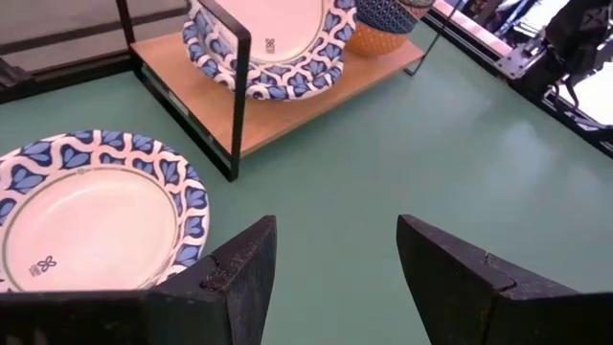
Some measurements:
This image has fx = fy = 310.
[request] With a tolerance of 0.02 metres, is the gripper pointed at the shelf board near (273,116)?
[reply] no
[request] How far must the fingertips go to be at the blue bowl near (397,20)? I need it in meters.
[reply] 0.396 metres
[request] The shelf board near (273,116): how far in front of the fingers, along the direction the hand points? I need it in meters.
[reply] 0.265 metres
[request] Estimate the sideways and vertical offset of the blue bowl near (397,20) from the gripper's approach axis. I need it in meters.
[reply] right: 0.106 metres, then up: 0.110 metres
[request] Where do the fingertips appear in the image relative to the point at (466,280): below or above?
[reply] above
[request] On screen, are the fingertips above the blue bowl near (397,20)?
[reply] no
